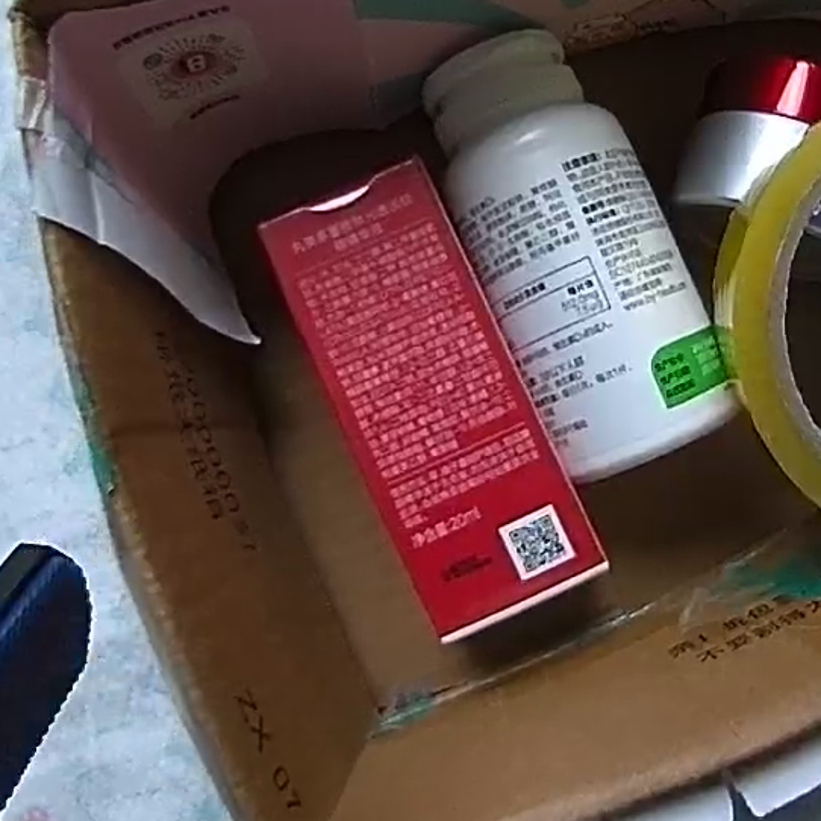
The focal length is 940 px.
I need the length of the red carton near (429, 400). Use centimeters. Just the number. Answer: 10.2
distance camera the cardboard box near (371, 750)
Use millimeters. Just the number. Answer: 190
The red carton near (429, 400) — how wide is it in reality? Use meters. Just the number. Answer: 0.040
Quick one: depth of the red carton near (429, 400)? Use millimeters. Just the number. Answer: 204
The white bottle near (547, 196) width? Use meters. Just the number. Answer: 0.045
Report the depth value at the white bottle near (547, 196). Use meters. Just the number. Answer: 0.209
